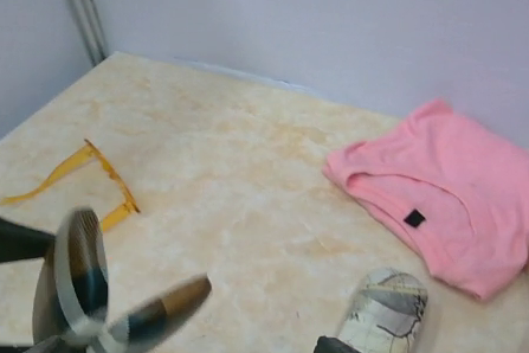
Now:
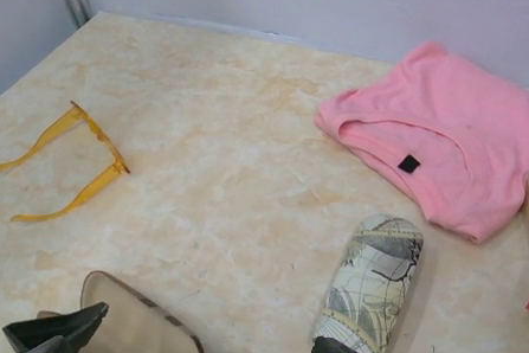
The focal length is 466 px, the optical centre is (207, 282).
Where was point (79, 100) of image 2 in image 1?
[93, 137]
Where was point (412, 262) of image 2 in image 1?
[416, 318]
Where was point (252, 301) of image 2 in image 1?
[257, 349]
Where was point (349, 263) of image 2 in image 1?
[355, 317]
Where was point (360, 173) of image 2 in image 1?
[366, 224]
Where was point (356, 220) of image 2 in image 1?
[362, 272]
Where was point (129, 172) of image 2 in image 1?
[139, 211]
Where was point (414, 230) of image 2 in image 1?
[419, 286]
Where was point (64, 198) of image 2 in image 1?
hidden
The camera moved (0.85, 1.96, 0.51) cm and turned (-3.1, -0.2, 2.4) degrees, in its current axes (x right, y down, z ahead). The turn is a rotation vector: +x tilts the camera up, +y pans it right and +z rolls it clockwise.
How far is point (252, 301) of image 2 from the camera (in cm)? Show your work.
In image 1: (257, 349)
Lens distortion: small
Without the rotation = (257, 349) rotated by (3.1, 0.2, -2.4) degrees = (261, 321)
Disparity in y = 321 − 301 = 20 px
Pixels from centre = 321 − 282 = 39 px
Depth = (focal length × move down − pixels from centre × move ahead) ÷ disparity = (466 × 1.96 − 39 × 0.51) ÷ 20 = (913.36 − 19.89) ÷ 20 = 893.47 ÷ 20 = 44.7 cm
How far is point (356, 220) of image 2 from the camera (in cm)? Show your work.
In image 1: (362, 272)
Lens distortion: small
Without the rotation = (362, 272) rotated by (3.1, 0.2, -2.4) degrees = (363, 240)
Disparity in y = 240 − 220 = 20 px
Pixels from centre = 240 − 282 = -42 px
Depth = (focal length × move down − pixels from centre × move ahead) ÷ disparity = (466 × 1.96 − (-42) × 0.51) ÷ 20 = (913.36 − (-21.42)) ÷ 20 = 934.78 ÷ 20 = 46.7 cm
